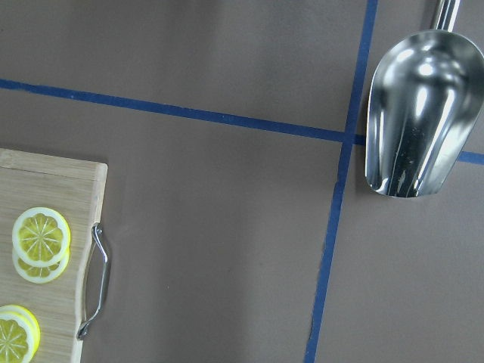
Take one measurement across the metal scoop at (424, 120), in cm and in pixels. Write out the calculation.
Actual size: about 14.4 cm
Edge pixels: (420, 195), (430, 29)
Size in the image = sqrt((430 - 420)^2 + (195 - 29)^2) = 166 px
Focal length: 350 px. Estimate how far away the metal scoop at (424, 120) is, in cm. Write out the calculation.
Distance = focal length * actual size / size in the image = 350 * 14.4 / 166 = 30.4 cm
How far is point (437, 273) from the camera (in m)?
0.336
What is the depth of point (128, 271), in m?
0.359
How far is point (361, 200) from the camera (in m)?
0.343
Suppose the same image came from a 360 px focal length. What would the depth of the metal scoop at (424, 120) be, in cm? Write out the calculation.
Distance = focal length * actual size / size in the image = 360 * 14.4 / 166 = 31.2 cm
